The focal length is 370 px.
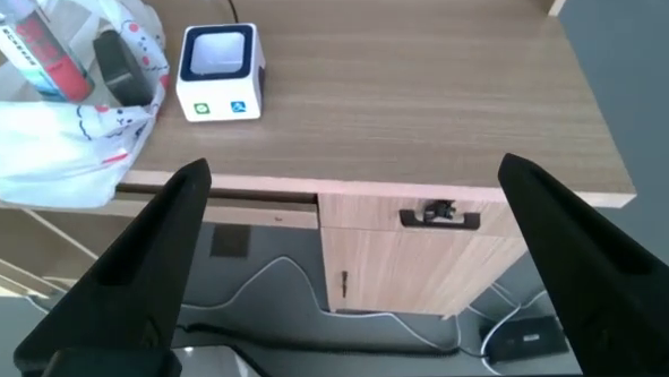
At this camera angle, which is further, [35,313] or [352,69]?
[35,313]

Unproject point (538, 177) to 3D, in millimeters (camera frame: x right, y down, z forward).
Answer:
(59, -3, 108)

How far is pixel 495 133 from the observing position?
0.472 meters

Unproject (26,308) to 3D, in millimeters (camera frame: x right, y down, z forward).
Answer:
(-902, 352, 1051)

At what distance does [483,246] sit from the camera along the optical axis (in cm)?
58.5

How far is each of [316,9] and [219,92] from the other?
0.278 m

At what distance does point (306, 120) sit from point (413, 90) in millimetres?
156

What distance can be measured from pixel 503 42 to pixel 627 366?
0.594 metres

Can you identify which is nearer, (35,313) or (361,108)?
(361,108)

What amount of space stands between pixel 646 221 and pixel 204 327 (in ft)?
4.798

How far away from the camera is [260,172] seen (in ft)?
1.419

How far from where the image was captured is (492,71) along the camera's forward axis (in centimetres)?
53.2

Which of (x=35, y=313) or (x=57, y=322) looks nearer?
(x=57, y=322)

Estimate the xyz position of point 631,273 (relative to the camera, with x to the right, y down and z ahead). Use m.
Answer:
(0.062, 0.018, 0.079)

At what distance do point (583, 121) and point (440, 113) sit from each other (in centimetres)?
18.3

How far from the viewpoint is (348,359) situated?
97.6 cm

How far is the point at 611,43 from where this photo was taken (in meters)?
1.784

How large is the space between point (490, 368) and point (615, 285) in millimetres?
1071

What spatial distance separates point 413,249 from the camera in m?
0.607

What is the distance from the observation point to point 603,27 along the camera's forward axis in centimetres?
186.4

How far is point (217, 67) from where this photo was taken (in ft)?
1.454

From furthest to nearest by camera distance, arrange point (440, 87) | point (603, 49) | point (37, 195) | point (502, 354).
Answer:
point (603, 49) > point (502, 354) > point (440, 87) > point (37, 195)

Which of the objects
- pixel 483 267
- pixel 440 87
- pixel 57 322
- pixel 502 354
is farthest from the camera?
pixel 502 354
